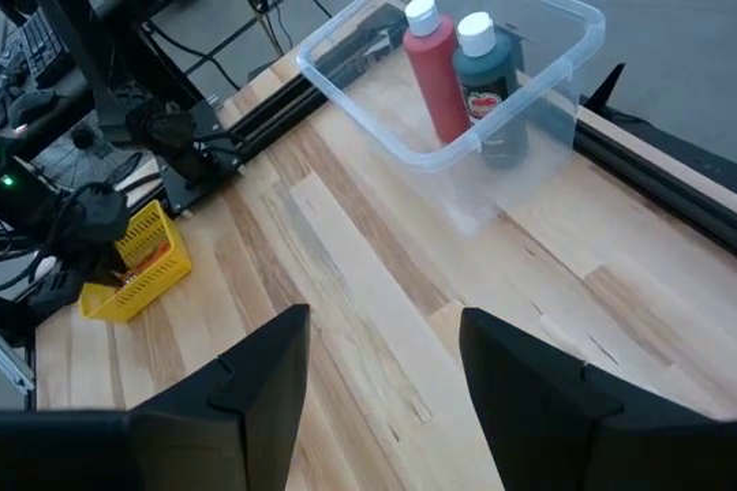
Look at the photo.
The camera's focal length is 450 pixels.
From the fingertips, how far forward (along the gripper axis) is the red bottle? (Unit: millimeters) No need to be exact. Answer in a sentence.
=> For the fingertips to be even with the red bottle, the arm must advance 360mm.
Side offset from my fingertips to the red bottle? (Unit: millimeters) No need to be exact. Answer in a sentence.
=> Taken left-right from the claw, the red bottle is located 68mm to the right.
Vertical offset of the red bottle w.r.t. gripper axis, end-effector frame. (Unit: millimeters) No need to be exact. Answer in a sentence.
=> Looking through the wrist camera, the vertical separation between the gripper's forward line and the red bottle is 97mm up.
